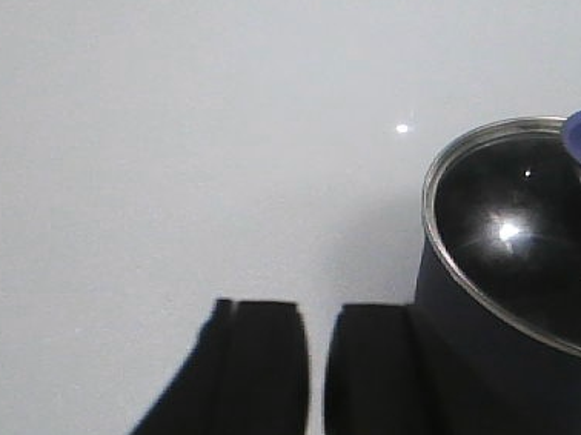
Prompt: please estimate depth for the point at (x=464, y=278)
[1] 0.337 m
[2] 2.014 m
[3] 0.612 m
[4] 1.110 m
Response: 1

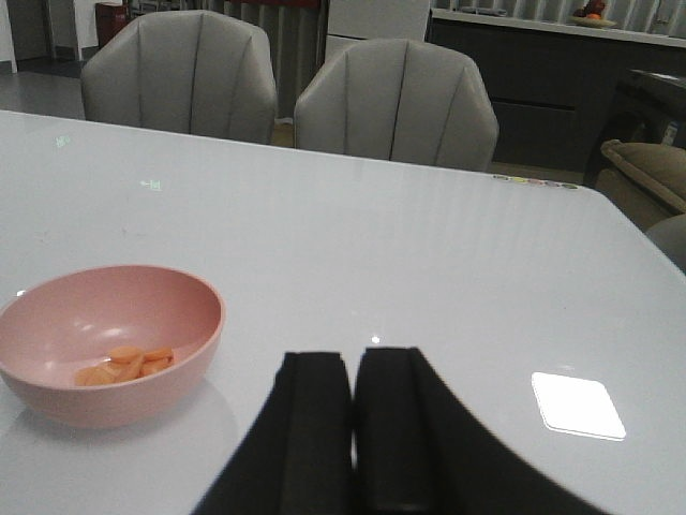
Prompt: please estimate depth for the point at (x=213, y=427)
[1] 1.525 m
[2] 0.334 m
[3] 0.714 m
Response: 2

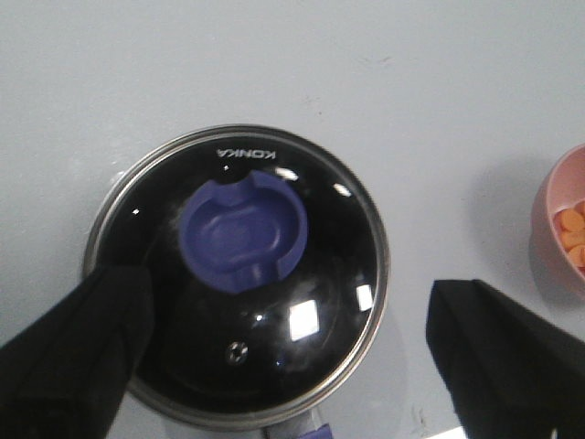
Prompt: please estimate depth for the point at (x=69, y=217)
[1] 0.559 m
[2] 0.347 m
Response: 2

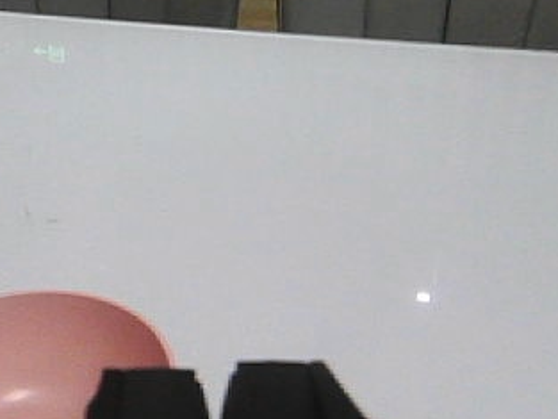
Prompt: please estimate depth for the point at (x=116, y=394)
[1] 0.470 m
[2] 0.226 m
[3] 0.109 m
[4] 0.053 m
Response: 3

